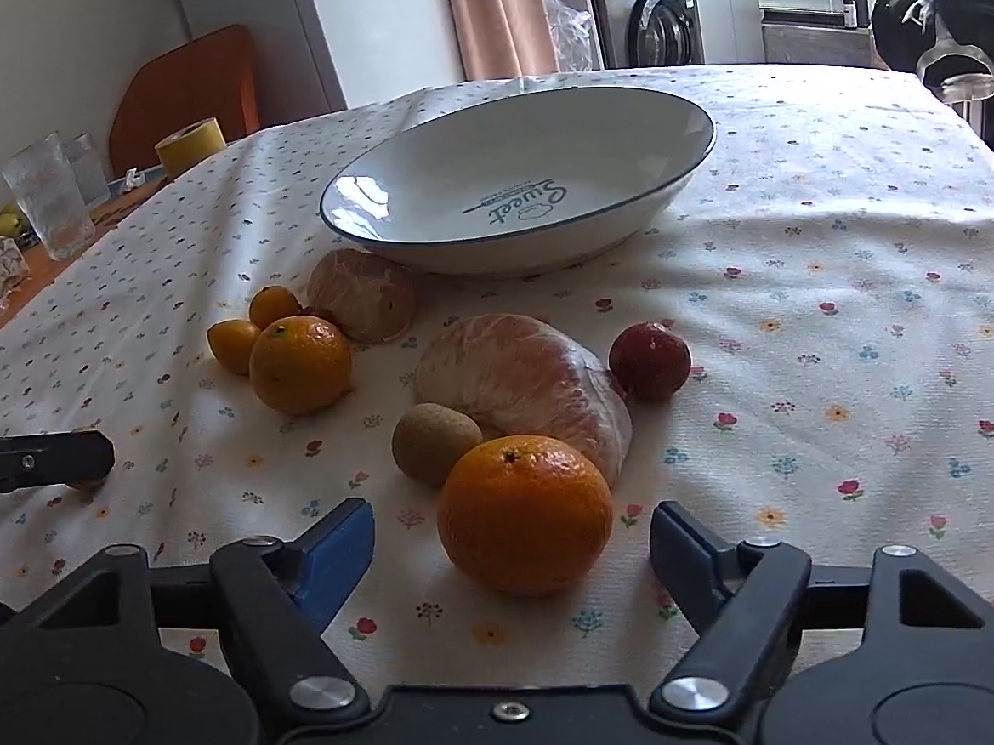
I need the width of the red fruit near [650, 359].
3 cm

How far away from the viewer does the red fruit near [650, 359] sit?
20 cm

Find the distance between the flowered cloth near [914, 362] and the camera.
19 cm

